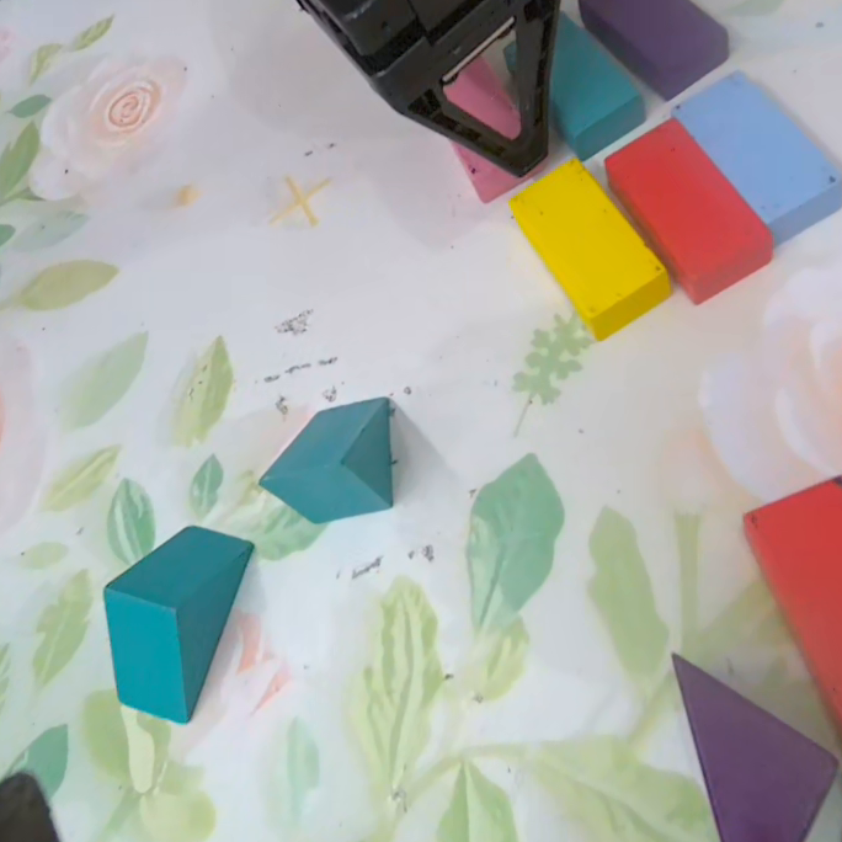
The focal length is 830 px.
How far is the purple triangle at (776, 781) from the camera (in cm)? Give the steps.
Real size ≈ 3.0 cm
Edges: (708, 800), (840, 765)
Size in the image = √((840 - 708)² + (800 - 765)²) = 137 px
Depth = focal length · real size / size in the image = 830 · 3.0 / 137 = 18.2 cm
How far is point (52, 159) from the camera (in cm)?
43.3
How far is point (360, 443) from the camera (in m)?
0.27
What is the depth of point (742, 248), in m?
0.27
